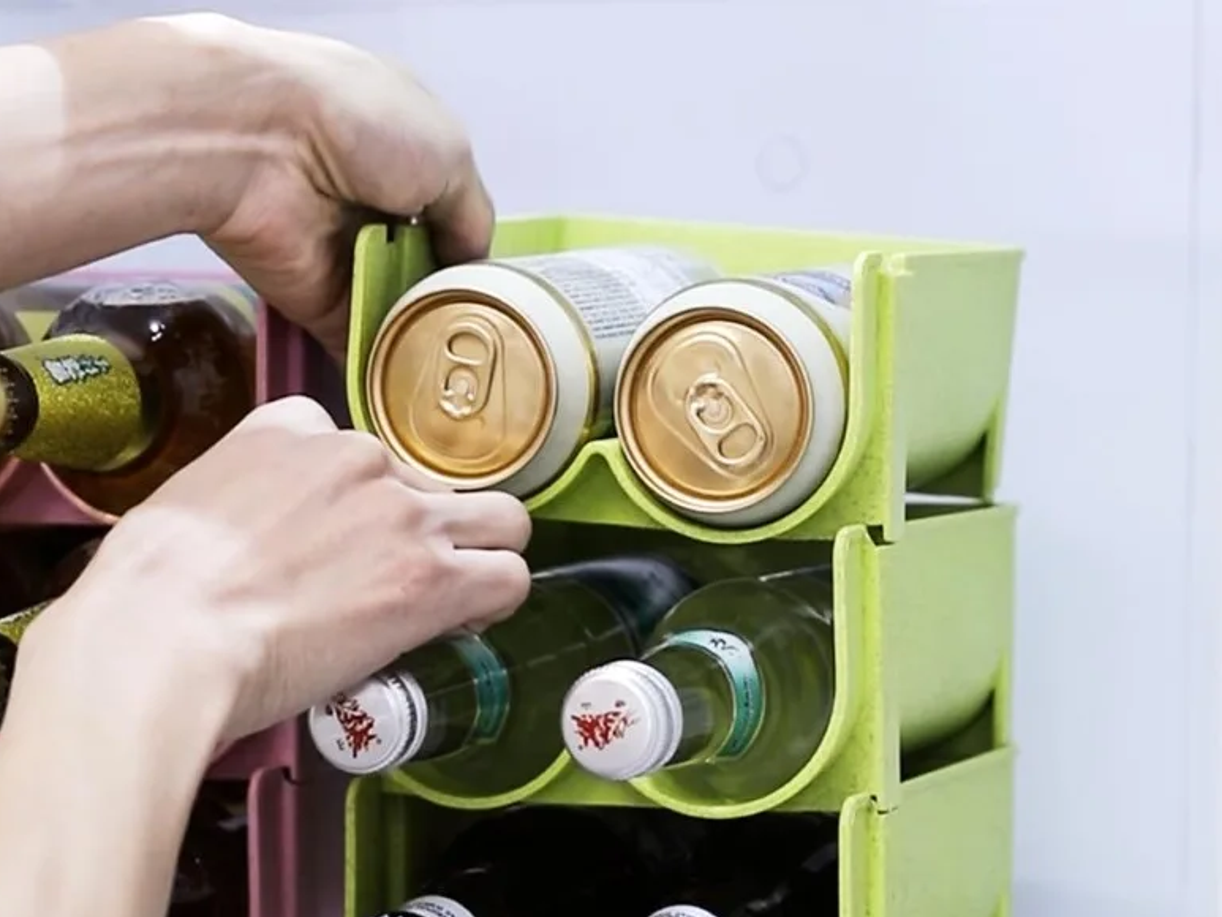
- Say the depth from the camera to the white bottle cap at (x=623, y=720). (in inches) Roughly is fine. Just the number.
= 41
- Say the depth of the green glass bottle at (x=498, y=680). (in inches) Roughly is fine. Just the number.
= 45
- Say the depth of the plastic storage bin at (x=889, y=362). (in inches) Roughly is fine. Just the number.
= 43
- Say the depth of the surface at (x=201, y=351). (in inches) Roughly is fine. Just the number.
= 47
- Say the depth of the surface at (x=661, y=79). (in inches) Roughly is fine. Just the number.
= 53
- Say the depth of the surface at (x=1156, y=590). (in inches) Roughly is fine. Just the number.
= 52
